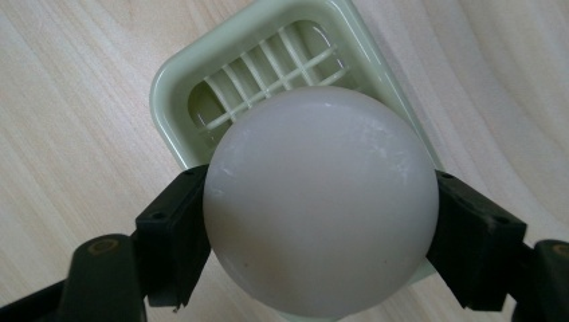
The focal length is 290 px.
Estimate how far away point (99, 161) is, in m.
0.147
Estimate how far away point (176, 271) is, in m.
0.066
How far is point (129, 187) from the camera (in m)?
0.148
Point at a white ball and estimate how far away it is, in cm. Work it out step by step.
Location: (321, 195)
Edge pixels: (204, 202), (436, 202)
Span in the image = 436 − 204 = 232 px
True span ≈ 6.1 cm
Depth = focal length × true span ÷ span in the image = 290 × 6.1 ÷ 232 = 7.6 cm
